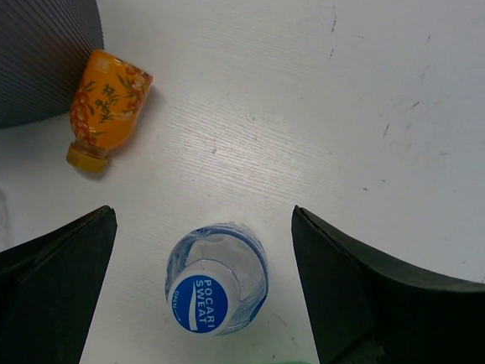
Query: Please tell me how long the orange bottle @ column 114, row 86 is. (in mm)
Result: Looks like 116 millimeters.
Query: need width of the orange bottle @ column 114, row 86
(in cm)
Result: roughly 6 centimeters
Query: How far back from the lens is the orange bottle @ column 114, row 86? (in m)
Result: Somewhere near 0.31 meters.
